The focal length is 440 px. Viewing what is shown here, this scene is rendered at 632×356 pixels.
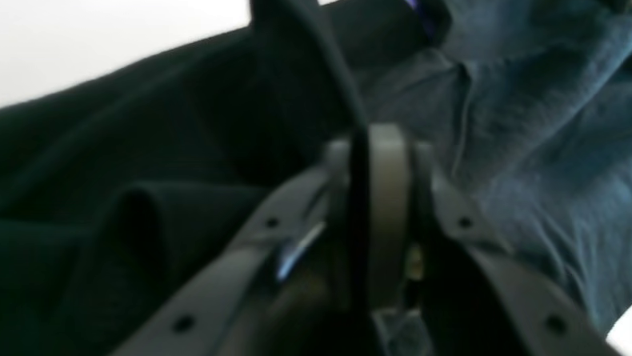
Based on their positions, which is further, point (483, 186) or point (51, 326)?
point (483, 186)

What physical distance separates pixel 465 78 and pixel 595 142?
0.102 m

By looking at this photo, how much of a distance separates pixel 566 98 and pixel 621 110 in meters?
0.060

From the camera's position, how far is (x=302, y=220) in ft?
0.290

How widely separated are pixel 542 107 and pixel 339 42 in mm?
109

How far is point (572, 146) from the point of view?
0.231m

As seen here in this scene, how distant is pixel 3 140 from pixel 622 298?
0.294 meters

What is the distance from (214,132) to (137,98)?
0.026 metres

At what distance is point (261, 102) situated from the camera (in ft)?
0.497

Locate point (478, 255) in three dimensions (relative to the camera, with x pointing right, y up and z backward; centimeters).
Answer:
(2.8, -1.4, -7.3)

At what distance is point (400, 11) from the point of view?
0.204 metres

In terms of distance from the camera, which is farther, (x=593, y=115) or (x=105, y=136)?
(x=593, y=115)

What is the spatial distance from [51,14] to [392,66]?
128mm

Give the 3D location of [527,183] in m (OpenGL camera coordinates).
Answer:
(0.110, -0.003, -0.214)

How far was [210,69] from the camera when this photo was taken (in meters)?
0.154

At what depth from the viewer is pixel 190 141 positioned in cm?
14.4

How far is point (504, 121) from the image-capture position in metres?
0.205

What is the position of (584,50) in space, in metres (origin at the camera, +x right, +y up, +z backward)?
(0.144, 0.069, -0.217)

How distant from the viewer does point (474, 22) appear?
0.219m

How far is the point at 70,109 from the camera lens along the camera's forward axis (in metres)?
0.146

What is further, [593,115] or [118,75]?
[593,115]
